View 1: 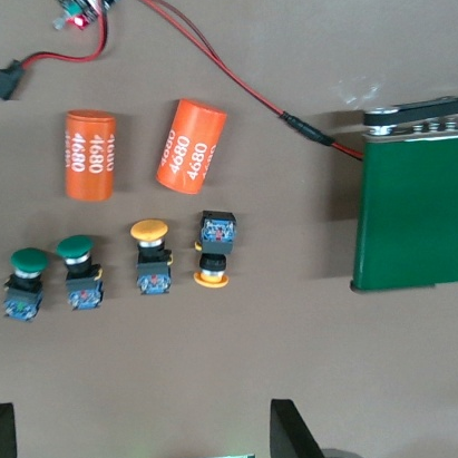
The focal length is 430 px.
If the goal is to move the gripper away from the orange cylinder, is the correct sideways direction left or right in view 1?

right

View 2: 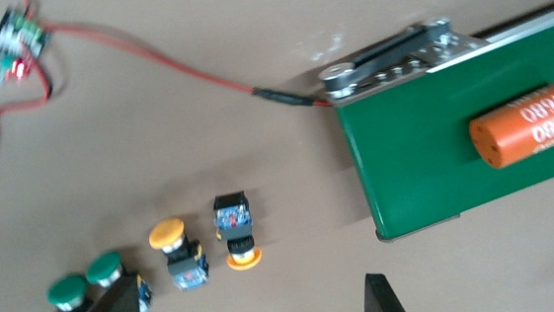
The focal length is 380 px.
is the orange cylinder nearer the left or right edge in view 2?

right

